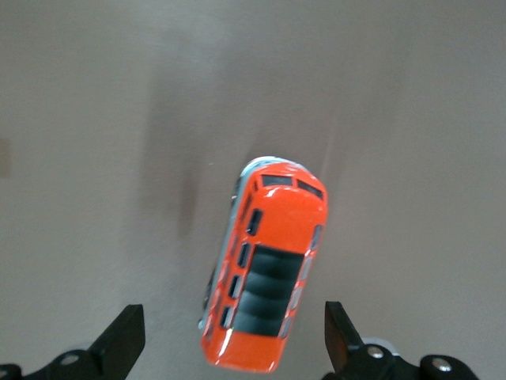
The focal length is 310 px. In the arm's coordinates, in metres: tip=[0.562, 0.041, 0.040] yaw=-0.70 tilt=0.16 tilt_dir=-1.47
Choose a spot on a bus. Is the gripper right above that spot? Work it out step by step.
Bus: pixel (264, 273)
Spot straight below the gripper: (236, 309)
Offset right in the picture ≈ 0.015 m
Offset up in the picture ≈ 0.022 m
Picture right, in the arm's axes = (cos(yaw), sin(yaw)) = (cos(-0.70), sin(-0.70)) = (0.765, -0.644)
Picture up, in the arm's axes = (-sin(yaw), cos(yaw)) = (0.644, 0.765)
Move = offset right × picture right + offset up × picture up = 0.015 × (0.765, -0.644) + 0.022 × (0.644, 0.765) = (0.026, 0.007) m
Target = tip + move = (0.562, 0.041) + (0.026, 0.007) = (0.588, 0.048) m
Length of the move = √(0.026² + 0.007²) = 0.027 m
Lined up (within 0.02 m)? 0.027 ≥ 0.02, so no
